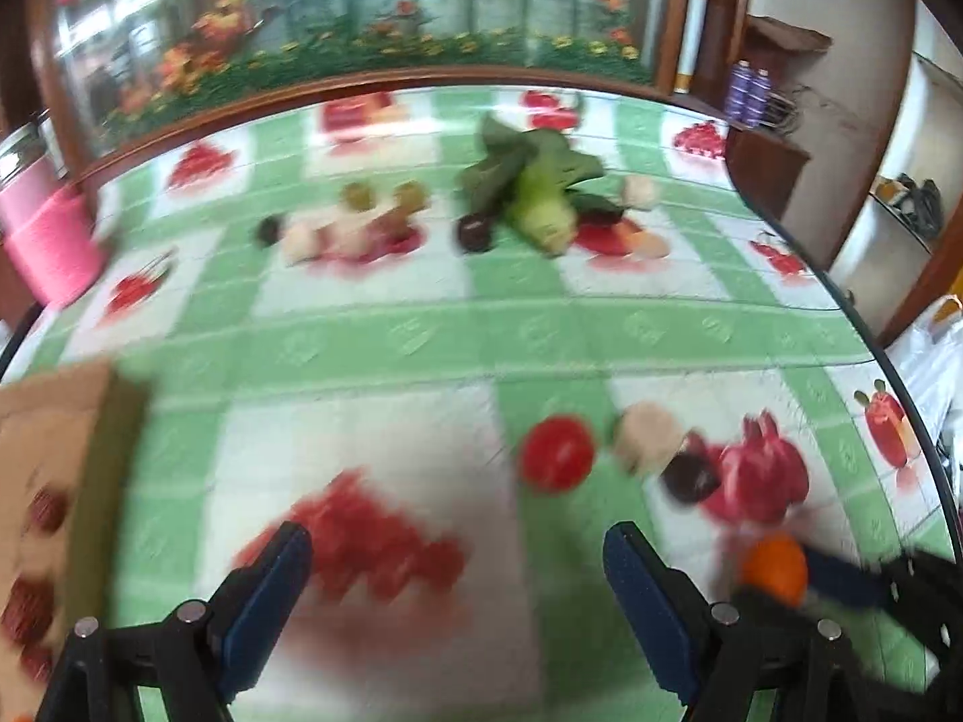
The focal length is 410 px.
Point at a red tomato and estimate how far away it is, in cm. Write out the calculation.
Location: (557, 452)
Edge pixels: (557, 415), (557, 491)
Size in the image = 491 - 415 = 76 px
True size ≈ 2.9 cm
Distance from the camera = focal length * true size / size in the image = 410 * 2.9 / 76 = 15.6 cm
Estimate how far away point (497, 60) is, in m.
0.793
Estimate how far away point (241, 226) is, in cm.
28.9
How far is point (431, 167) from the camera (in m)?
0.334
